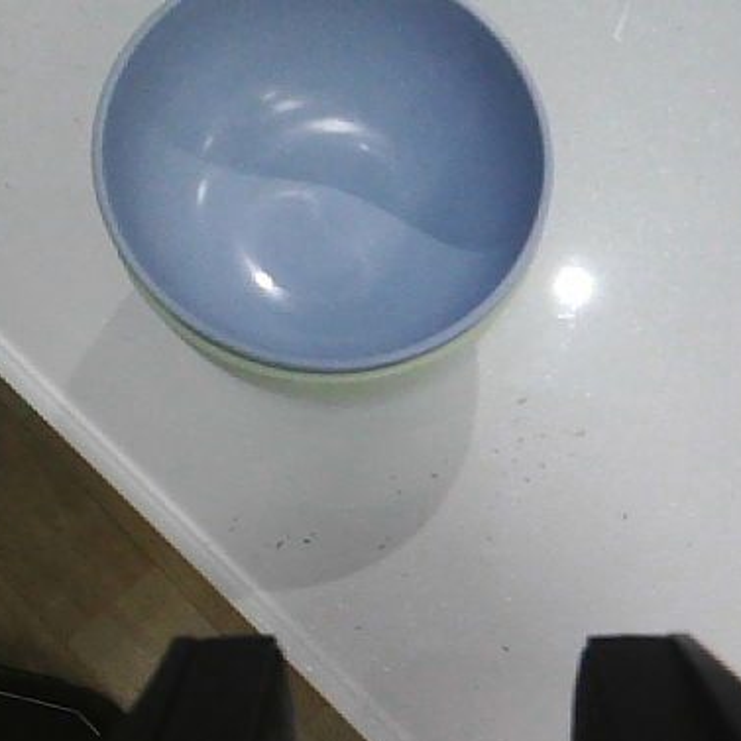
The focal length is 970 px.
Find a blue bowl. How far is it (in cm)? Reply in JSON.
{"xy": [323, 168], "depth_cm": 34.9}
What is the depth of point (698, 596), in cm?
32.2
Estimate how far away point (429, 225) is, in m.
0.342
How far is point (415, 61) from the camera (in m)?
0.326
